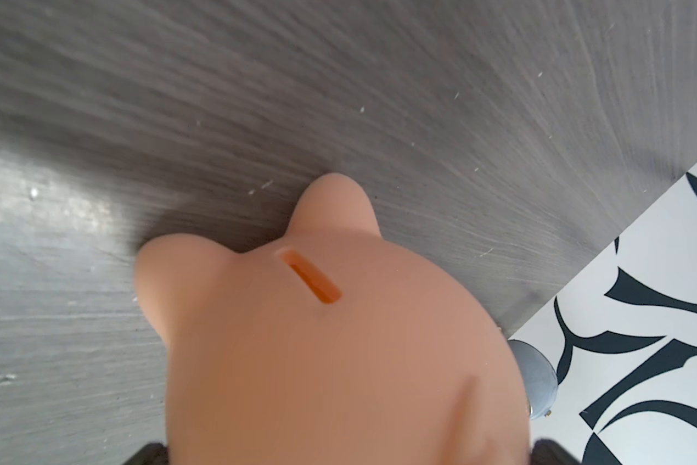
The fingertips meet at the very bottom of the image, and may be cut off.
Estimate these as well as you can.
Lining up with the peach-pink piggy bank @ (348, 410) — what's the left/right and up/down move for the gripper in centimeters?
Needs 0 centimeters to the right and 3 centimeters up to point at the peach-pink piggy bank.

